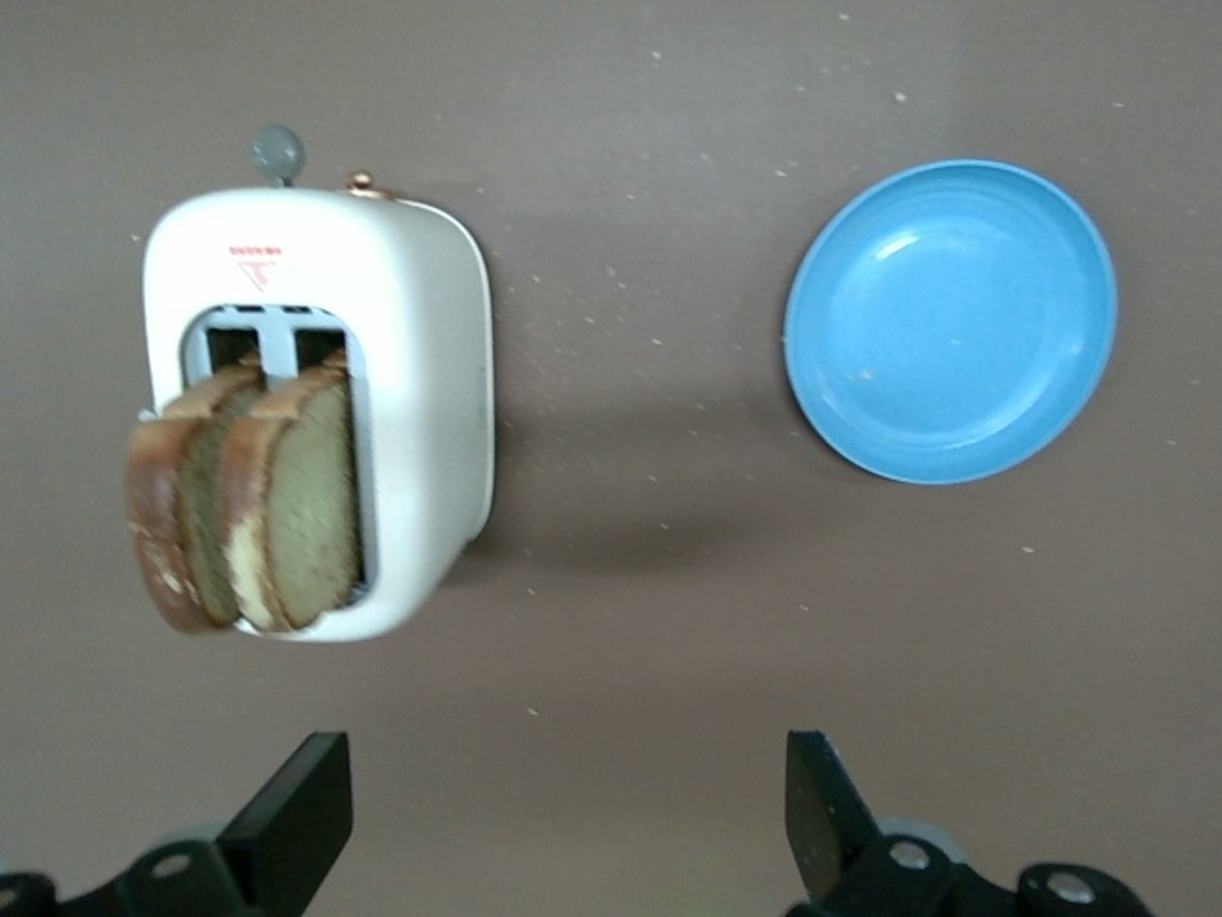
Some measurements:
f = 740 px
Q1. Let me know whether the blue plate at (951, 321) exceeds 0.43 m in width.
A1. Nope.

Q2. Not the pixel distance, the real one: how far is the blue plate at (951, 321) from the white toaster at (430, 402)? Reply in plain English.
A2. The straight-line distance between the blue plate at (951, 321) and the white toaster at (430, 402) is 0.330 m.

Q3. The white toaster at (430, 402) or the blue plate at (951, 321), farther from camera? Reply in plain English.
A3. When the white toaster at (430, 402) and the blue plate at (951, 321) are compared by camera distance, the farther is the blue plate.

